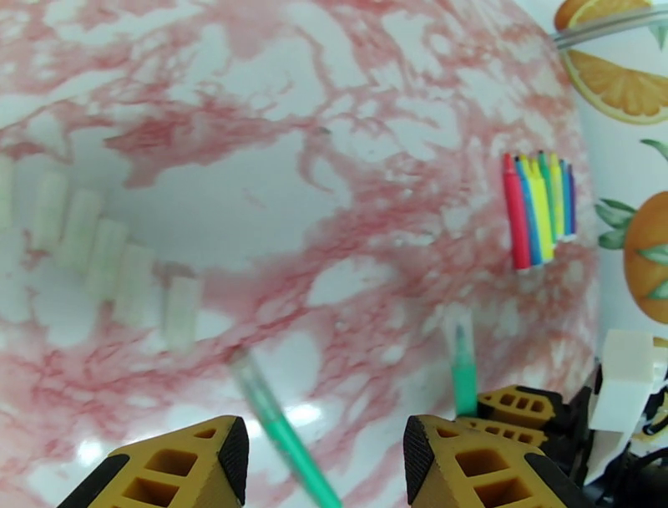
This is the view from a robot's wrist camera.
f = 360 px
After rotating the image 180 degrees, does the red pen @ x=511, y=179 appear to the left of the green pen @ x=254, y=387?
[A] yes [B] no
[A]
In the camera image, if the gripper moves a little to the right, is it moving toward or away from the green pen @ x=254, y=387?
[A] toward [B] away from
[B]
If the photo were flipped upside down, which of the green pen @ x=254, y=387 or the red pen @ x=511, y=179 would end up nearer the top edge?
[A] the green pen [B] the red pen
[A]
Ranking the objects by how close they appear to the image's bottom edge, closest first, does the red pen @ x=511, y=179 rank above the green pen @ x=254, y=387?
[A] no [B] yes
[A]
